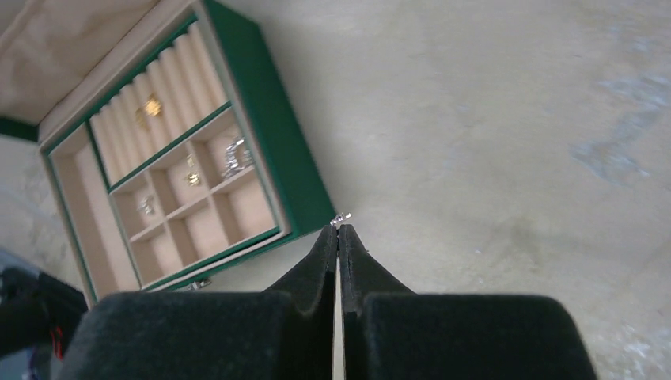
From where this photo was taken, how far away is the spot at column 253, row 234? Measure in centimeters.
23.5 cm.
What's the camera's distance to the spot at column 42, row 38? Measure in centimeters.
The camera is 23.4 cm from the spot at column 42, row 38.
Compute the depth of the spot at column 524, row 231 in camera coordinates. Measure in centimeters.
Estimated at 20.6 cm.
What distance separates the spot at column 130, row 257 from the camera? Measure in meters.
About 0.272 m from the camera.
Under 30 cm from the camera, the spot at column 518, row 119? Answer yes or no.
yes
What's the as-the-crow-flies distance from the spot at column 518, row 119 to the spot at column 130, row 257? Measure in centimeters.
29.8 cm or so.
